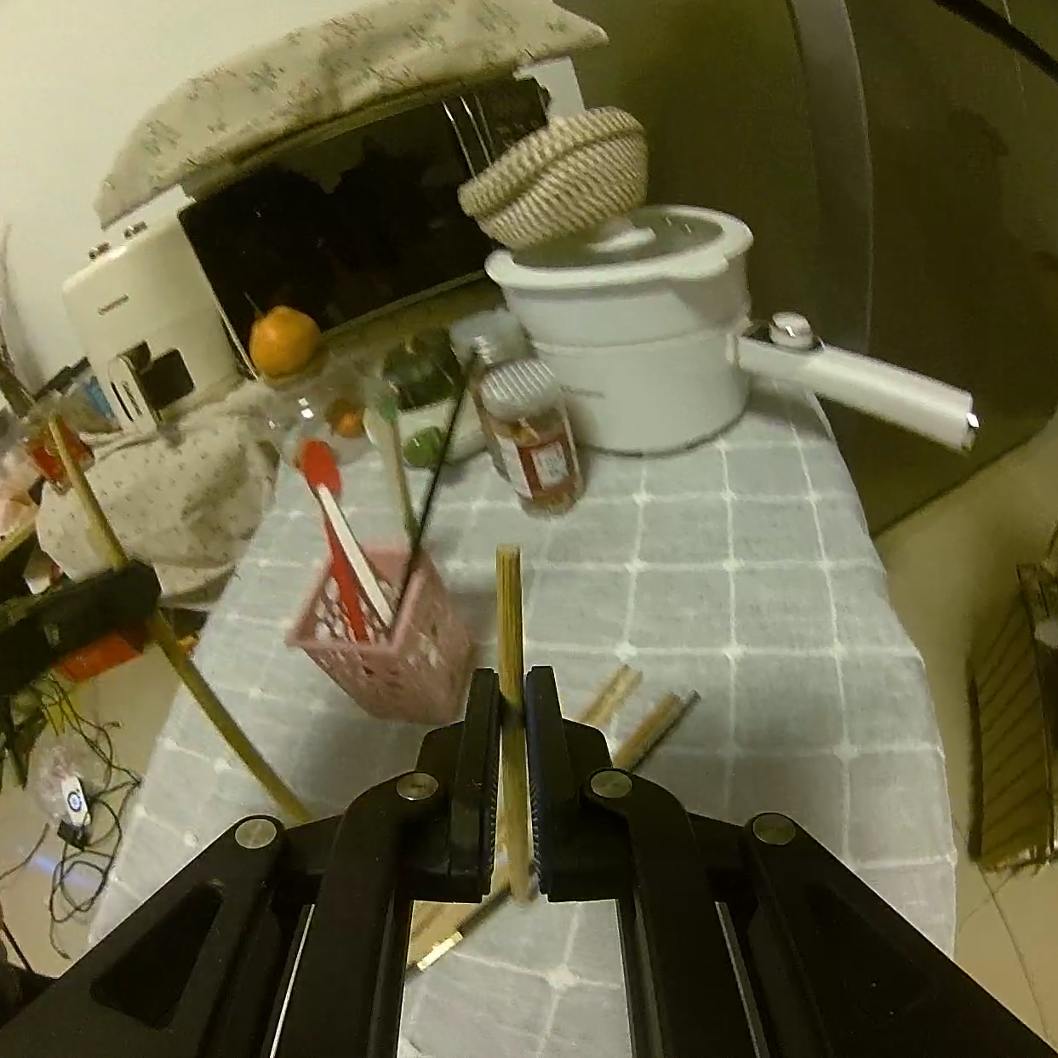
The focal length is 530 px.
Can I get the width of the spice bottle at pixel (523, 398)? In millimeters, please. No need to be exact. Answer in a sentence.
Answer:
To fit around the spice bottle at pixel (523, 398), the fingers should spread 57 mm.
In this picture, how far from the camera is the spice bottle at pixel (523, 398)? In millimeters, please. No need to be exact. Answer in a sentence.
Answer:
The range from the camera to the spice bottle at pixel (523, 398) is 358 mm.
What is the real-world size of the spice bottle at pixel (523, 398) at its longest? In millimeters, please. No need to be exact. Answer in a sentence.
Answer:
Lengthwise, the spice bottle at pixel (523, 398) comes in at around 125 mm.
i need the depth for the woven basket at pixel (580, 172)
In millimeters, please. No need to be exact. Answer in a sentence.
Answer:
The woven basket at pixel (580, 172) sits 319 mm from the camera.
